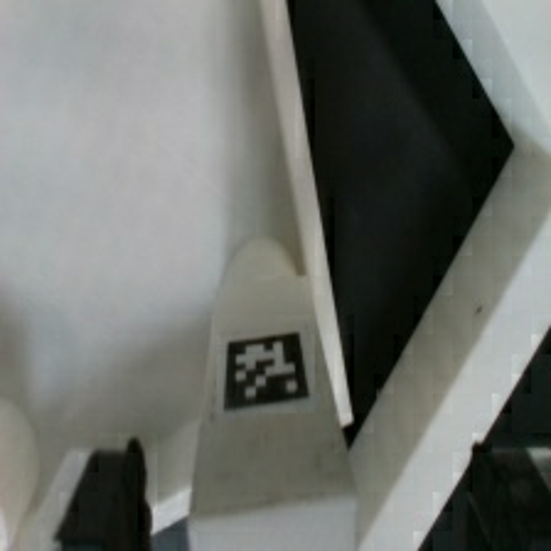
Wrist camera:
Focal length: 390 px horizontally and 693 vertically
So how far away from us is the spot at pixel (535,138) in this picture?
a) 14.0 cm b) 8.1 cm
a

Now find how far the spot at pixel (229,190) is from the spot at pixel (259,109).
2.0 cm

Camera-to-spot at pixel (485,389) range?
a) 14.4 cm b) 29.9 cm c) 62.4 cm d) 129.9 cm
a

